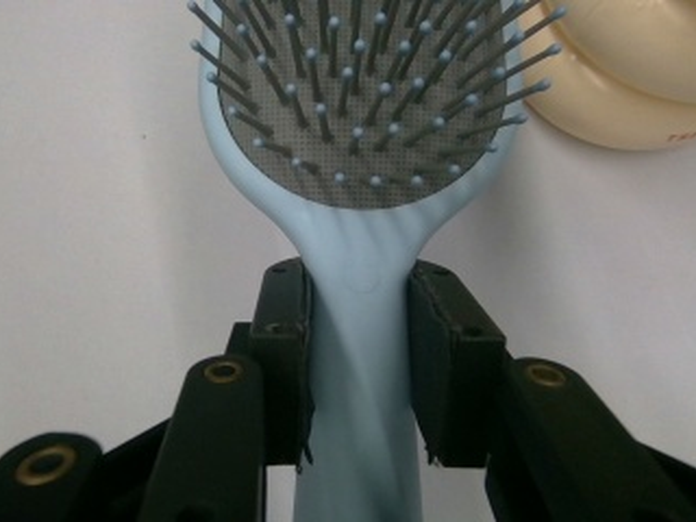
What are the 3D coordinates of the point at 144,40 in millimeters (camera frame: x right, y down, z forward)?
(-81, -88, 181)

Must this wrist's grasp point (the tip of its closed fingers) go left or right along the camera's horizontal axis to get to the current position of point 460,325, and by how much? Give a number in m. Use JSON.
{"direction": "right", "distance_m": 0.017}

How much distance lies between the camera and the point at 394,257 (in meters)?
0.089

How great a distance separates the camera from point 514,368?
0.068 m

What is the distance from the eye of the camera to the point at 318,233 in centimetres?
8.7

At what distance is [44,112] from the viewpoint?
0.560 feet

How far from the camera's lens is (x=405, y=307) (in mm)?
89

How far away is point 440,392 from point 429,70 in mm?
54

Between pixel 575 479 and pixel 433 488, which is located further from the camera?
pixel 433 488

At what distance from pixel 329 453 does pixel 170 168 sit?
0.426 feet

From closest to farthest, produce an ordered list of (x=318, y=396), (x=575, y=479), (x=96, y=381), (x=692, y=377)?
(x=575, y=479) < (x=318, y=396) < (x=96, y=381) < (x=692, y=377)

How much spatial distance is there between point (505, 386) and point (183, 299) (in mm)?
124

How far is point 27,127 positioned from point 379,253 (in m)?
0.159

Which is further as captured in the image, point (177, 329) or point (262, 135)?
point (177, 329)

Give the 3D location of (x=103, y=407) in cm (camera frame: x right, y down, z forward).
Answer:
(-8.2, 4.9, 15.2)

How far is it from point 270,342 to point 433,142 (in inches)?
1.84

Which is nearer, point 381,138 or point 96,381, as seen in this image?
point 381,138

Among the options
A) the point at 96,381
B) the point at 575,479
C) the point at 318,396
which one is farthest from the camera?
the point at 96,381

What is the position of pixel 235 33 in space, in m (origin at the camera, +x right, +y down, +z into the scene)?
(-0.020, -0.041, 0.083)

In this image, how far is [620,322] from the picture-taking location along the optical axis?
7.06 inches

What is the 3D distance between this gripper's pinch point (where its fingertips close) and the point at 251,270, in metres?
0.064

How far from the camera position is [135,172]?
17.0 cm

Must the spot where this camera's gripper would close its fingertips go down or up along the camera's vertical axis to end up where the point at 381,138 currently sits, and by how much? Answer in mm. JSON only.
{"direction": "up", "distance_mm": 28}

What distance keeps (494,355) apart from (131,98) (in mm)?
168

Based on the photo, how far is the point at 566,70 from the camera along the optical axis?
16.6 centimetres

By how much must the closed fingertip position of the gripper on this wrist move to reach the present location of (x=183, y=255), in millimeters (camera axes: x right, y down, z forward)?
(-58, -8, 53)

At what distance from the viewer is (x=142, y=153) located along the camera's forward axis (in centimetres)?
17.2
